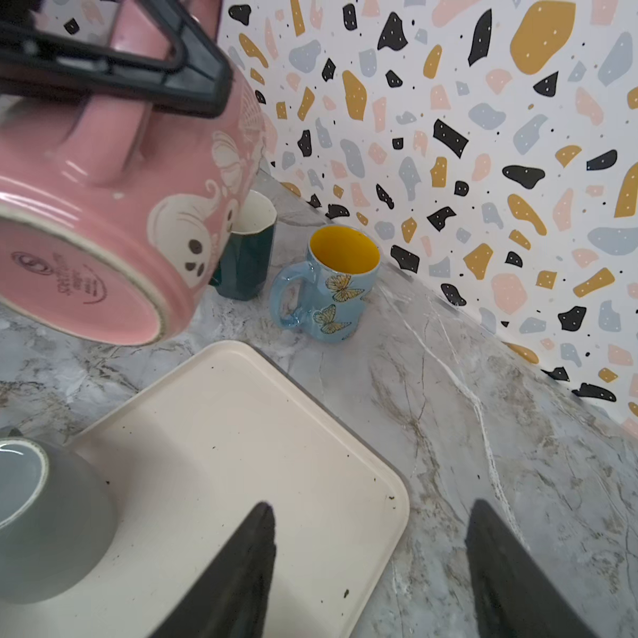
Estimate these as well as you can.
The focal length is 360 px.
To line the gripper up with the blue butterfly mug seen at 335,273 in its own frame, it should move 3.4 centimeters left and 4.5 centimeters down.
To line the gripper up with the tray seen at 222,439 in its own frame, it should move 14.1 centimeters left and 16.9 centimeters down.
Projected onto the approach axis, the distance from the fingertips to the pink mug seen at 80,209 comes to 5.2 centimeters.
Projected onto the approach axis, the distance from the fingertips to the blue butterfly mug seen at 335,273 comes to 29.3 centimeters.
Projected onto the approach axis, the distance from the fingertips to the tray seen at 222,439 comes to 20.0 centimeters.
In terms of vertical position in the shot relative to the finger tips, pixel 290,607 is further down.
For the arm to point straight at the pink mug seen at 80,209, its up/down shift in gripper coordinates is 6.5 centimeters up.
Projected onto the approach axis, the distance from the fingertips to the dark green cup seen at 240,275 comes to 33.6 centimeters.
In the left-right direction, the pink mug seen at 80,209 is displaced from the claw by 8.8 centimeters left.
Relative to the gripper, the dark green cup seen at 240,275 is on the left.
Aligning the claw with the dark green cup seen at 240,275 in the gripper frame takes 15.0 centimeters left and 6.3 centimeters down.
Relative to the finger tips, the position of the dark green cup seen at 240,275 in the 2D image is higher.
